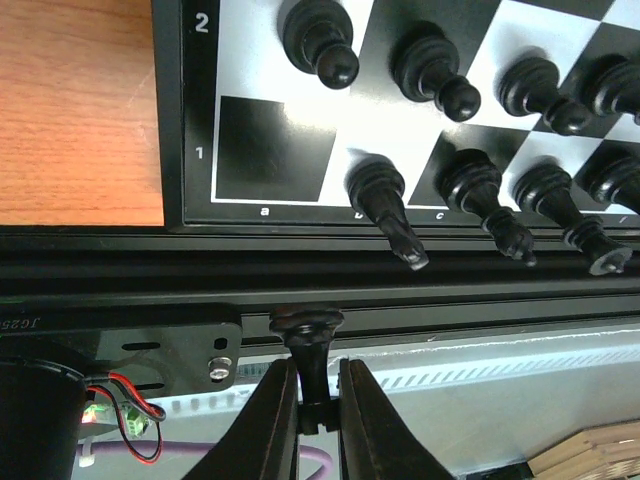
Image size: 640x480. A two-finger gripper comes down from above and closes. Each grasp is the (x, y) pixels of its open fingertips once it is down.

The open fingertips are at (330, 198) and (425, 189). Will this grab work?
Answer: Yes

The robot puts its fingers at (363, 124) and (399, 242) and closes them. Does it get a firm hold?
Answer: Yes

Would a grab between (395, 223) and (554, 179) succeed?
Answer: No

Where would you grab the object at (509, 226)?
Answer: [[456, 222], [498, 161]]

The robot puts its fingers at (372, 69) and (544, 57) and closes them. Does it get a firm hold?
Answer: No

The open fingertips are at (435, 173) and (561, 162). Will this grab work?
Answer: No

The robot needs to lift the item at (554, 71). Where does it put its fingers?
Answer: [[476, 130], [601, 51]]

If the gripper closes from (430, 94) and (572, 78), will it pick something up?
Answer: No

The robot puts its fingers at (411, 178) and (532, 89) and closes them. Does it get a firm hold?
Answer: No

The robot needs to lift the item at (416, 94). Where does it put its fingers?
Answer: [[379, 129], [493, 16]]

